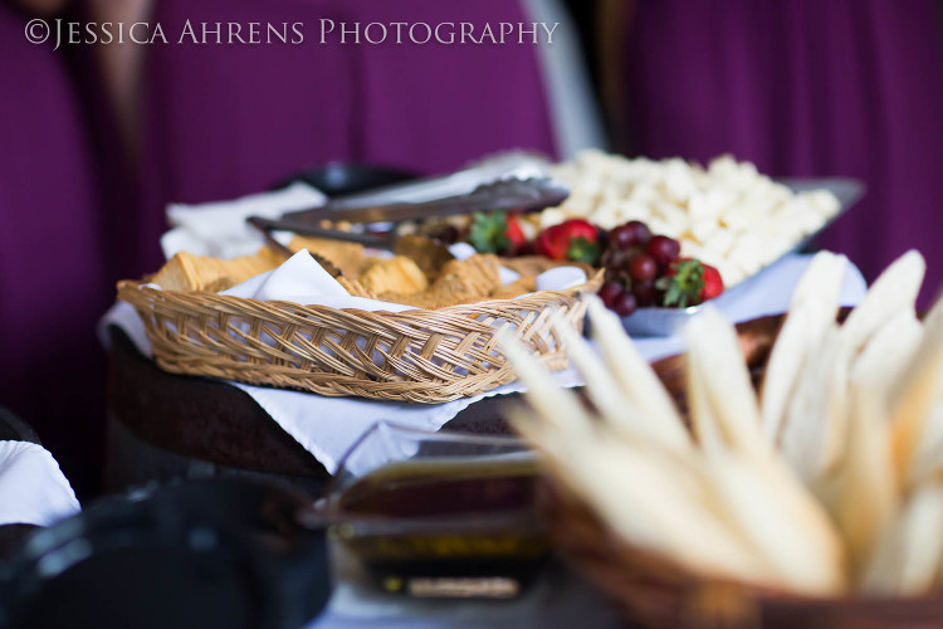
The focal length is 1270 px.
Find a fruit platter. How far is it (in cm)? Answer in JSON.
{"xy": [660, 230], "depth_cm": 91.1}
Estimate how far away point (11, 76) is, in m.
1.257
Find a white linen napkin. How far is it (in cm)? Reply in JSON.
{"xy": [231, 223], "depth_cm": 97.9}
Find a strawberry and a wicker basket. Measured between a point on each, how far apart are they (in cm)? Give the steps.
Strawberry: at (689, 283), depth ≈ 82.5 cm
Wicker basket: at (348, 341), depth ≈ 71.0 cm
Difference in the image plane ≈ 21.3 cm
Depth difference = 82.5 - 71.0 = 11.5 cm
Total distance = sqrt(difference in the image plane^2 + depth difference^2) = sqrt(21.3^2 + 11.5^2) = 24.2 cm
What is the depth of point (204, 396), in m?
0.756
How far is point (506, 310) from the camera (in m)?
0.717
